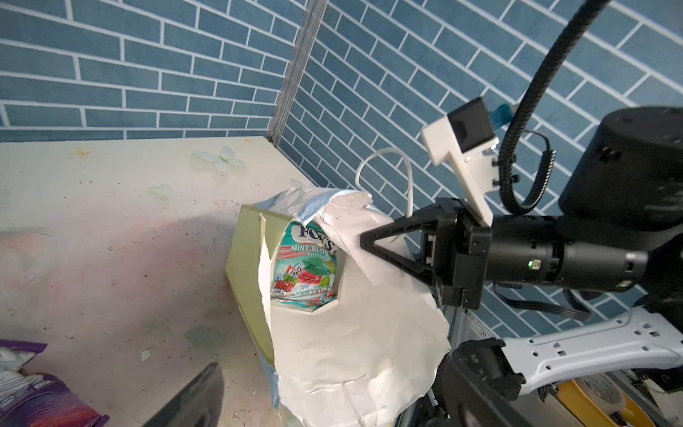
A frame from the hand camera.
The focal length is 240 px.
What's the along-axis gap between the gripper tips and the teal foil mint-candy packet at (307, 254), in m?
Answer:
0.252
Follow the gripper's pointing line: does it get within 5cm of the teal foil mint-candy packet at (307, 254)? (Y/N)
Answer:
N
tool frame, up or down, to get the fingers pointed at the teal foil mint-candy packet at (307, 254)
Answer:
down
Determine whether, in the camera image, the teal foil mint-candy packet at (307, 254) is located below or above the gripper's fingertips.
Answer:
above
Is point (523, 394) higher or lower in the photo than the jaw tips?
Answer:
lower
